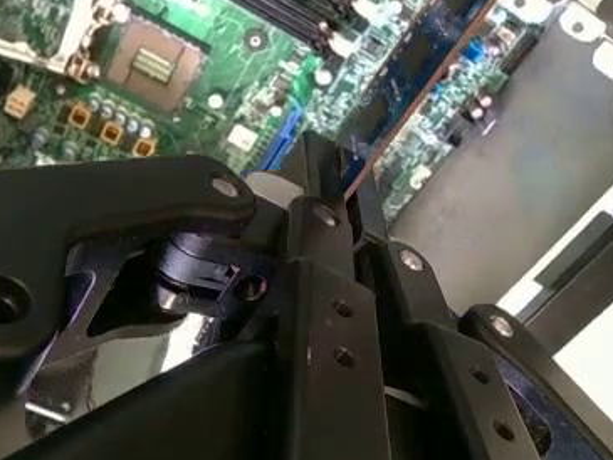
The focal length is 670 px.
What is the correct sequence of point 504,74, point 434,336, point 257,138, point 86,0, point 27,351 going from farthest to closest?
point 257,138 → point 504,74 → point 86,0 → point 434,336 → point 27,351

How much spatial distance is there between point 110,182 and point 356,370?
0.044 m

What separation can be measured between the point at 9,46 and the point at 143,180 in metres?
0.256

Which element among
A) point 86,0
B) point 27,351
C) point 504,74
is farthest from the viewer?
point 504,74

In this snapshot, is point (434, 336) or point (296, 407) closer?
point (296, 407)

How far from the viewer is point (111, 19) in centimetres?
31.5

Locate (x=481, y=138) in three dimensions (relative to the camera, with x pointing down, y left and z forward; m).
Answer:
(-0.047, -0.088, 0.334)

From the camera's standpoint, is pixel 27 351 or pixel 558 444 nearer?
pixel 27 351

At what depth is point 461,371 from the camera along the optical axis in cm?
9.0

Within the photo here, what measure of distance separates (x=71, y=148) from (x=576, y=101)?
0.834ft

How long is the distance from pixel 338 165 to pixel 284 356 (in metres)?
0.074

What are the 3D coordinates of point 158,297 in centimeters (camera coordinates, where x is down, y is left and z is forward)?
(1.1, 2.4, 10.7)

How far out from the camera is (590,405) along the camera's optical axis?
10.6 centimetres

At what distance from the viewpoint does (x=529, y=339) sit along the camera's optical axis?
11.9 centimetres

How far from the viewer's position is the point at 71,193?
0.090m

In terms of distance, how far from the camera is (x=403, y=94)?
13.7 centimetres

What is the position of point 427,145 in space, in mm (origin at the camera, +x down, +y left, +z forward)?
(-46, -65, 354)

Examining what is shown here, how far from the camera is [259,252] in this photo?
11.1 cm

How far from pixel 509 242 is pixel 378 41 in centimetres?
11.8

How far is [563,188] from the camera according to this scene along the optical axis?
25.9 centimetres

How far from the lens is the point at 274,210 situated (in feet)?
0.405

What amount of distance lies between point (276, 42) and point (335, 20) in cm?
3.2
